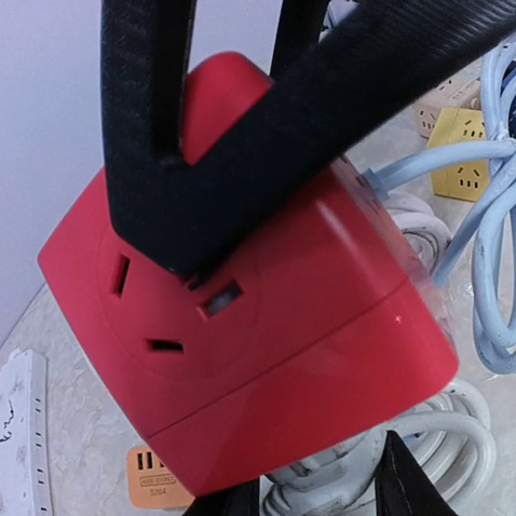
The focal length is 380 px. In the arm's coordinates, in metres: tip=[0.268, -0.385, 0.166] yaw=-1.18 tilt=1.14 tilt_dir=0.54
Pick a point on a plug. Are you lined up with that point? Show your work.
Plug: pixel (463, 180)
Going straight down, the gripper lands at: (314, 448)
Offset right in the picture ≈ 0.094 m
Offset up in the picture ≈ 0.213 m
Picture right, in the arm's axes = (cos(yaw), sin(yaw)) = (cos(-1.18), sin(-1.18)) = (0.381, -0.925)
Picture up, in the arm's axes = (-sin(yaw), cos(yaw)) = (0.925, 0.381)
Move = offset right × picture right + offset up × picture up = 0.094 × (0.381, -0.925) + 0.213 × (0.925, 0.381) = (0.233, -0.006) m
Target = tip + move = (0.268, -0.385) + (0.233, -0.006) = (0.501, -0.391) m
Distance to move = √(0.233² + (-0.006)²) = 0.233 m
Lined up (within 0.02 m)? 0.233 ≥ 0.02, so no
